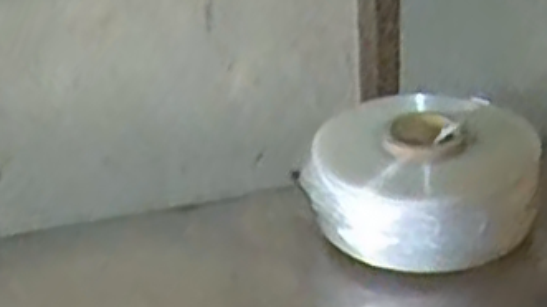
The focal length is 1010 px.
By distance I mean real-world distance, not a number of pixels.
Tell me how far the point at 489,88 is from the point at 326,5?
41.2 cm

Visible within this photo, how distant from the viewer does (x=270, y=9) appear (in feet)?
3.997

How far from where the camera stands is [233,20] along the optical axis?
48.24 inches

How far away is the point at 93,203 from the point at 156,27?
23.6cm

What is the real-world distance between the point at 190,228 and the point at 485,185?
324 millimetres

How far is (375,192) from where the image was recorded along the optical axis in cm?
103.5

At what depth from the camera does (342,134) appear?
1160 mm

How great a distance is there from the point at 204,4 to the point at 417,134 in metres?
0.307

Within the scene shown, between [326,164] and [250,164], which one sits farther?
[250,164]

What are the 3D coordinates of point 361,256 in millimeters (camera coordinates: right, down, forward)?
(93, 109, 1071)

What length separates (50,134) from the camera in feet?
3.993

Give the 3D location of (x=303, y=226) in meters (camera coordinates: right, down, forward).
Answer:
(0.034, 0.084, 1.155)

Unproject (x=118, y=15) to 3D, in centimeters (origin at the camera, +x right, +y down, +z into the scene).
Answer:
(-18.2, -16.2, 118.1)

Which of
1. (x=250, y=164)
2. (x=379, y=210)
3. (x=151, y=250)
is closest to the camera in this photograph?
(x=379, y=210)

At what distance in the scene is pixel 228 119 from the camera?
4.177ft

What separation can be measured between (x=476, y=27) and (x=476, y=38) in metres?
0.026

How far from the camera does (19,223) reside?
1.256 meters

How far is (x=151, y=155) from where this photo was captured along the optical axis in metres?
1.260

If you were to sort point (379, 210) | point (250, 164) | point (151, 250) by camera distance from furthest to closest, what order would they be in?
point (250, 164), point (151, 250), point (379, 210)

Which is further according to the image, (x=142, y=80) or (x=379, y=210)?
(x=142, y=80)

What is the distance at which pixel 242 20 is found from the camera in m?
1.228

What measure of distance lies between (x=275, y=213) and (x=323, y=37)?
225 mm
